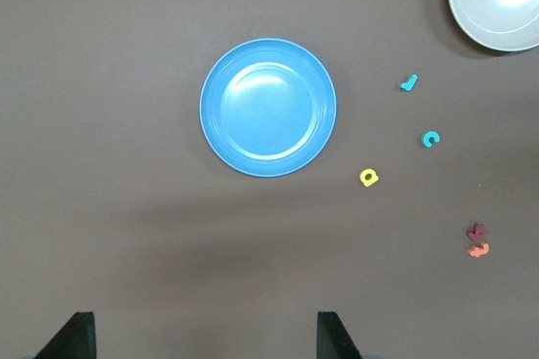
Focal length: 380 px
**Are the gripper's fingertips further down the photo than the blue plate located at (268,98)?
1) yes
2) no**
1) yes

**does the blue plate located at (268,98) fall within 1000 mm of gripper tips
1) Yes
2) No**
1) Yes

